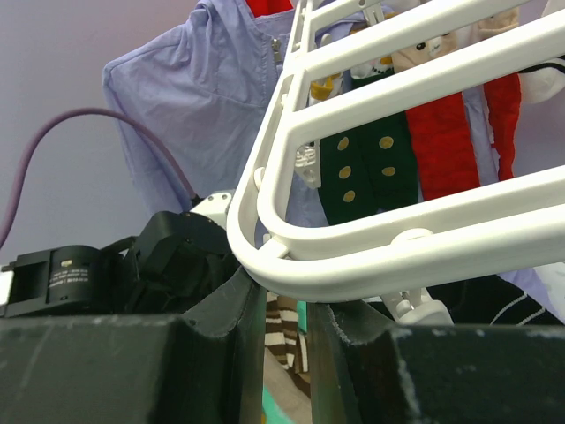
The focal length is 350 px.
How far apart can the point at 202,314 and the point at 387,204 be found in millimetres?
456

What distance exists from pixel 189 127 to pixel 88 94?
0.647 feet

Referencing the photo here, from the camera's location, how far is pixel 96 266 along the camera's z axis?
0.275 m

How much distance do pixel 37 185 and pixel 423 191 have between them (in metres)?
0.570

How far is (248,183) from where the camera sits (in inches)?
5.21

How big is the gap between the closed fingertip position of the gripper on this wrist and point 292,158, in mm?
43

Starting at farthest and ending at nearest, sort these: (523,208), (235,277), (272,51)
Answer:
(272,51) → (235,277) → (523,208)

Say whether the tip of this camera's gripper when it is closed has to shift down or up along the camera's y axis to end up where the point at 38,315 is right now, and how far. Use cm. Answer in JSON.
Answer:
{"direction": "down", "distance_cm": 5.0}

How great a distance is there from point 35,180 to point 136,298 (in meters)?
0.369

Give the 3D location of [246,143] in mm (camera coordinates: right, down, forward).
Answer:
(-57, -98, 460)

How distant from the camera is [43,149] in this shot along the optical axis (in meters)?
0.501

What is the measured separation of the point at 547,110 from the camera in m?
0.441

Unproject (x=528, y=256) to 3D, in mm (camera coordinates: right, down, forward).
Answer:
(54, 9, 77)

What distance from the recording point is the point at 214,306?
87mm

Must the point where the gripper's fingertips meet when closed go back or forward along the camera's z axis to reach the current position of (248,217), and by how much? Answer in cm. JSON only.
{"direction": "back", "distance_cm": 2.8}

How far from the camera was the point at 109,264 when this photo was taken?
293 mm

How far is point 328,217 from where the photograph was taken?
50.3 cm

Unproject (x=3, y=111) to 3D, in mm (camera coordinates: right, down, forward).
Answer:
(-380, -141, 457)

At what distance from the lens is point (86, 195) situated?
1.850ft

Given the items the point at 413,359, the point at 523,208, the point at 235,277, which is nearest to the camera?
the point at 413,359

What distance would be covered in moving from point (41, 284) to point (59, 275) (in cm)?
1.2

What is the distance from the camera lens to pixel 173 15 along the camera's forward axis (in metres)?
0.494

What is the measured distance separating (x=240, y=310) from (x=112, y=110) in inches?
15.87

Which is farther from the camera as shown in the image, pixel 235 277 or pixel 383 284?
pixel 235 277

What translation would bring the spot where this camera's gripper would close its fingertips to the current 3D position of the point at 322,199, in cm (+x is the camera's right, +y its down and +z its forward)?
(4.7, -4.3, 32.7)

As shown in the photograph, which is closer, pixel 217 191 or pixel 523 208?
pixel 523 208

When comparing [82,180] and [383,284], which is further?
[82,180]
